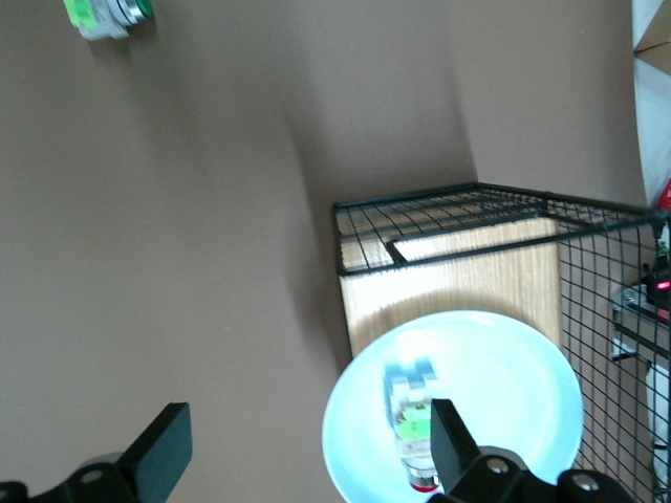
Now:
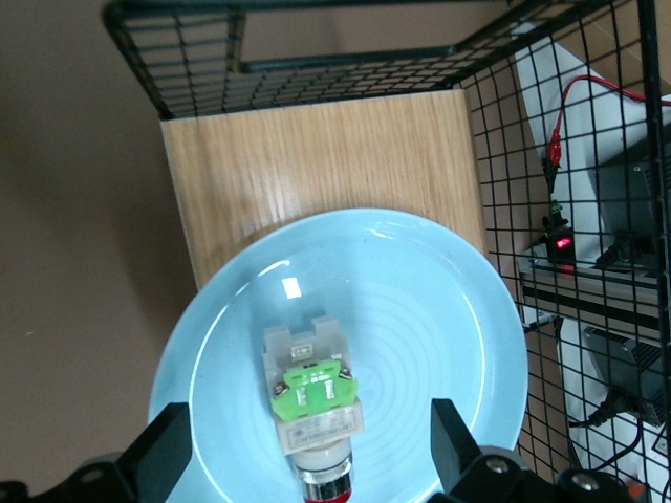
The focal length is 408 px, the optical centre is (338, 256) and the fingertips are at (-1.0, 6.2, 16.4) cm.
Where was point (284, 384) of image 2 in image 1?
[403, 417]
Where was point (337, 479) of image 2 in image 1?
[430, 476]
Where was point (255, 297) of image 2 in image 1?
[387, 357]
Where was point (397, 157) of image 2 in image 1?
[494, 265]
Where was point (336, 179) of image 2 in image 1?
[447, 280]
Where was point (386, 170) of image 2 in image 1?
[484, 273]
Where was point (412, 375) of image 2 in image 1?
[493, 412]
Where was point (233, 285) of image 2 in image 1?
[375, 353]
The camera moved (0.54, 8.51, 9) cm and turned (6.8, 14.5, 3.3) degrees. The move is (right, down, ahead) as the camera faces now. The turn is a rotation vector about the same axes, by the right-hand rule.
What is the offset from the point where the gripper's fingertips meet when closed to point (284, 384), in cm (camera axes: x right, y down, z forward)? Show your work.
In image 1: (403, 417)
Lens distortion: small
Without the rotation = (403, 417) rotated by (-6.8, -14.5, -3.3) degrees = (311, 473)
Disparity in y = 473 - 384 = 89 px
Pixels from centre = 473 - 256 = 217 px
Depth = (focal length * move down - pixels from centre * move ahead) / disparity = (408 * 8.51 - 217 * 9) / 89 = (3472.08 - 1953) / 89 = 1519.08 / 89 = 17.1 cm
Right of the camera = (x - centre x) * depth / focal length = (284 - 338) * 17.1 / 408 = -2.3 cm
Down from the camera = (y - centre y) * depth / focal length = (384 - 256) * 17.1 / 408 = 5.4 cm
Offset = (right, down, depth) - fingertips = (-2.3, 5.4, 17.1) - (-1.0, 6.2, 16.4) = (-1.3, -0.8, 0.7) cm
Between the fingers? maybe
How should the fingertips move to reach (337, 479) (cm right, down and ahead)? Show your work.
In image 1: (430, 476)
Lens distortion: small
Without the rotation = (430, 476) rotated by (-6.8, -14.5, -3.3) degrees = (342, 532)
Disparity in y = 532 - 479 = 53 px
Pixels from centre = 532 - 256 = 276 px
Depth = (focal length * move down - pixels from centre * move ahead) / disparity = (408 * 8.51 - 276 * 9) / 53 = (3472.08 - 2484) / 53 = 988.08 / 53 = 18.6 cm
Right of the camera: about -0.1 cm
Down from the camera: about 10.3 cm
Offset = (right, down, depth) - fingertips = (-0.1, 10.3, 18.6) - (-1.0, 6.2, 16.4) = (0.9, 4.1, 2.2) cm
Between the fingers? no
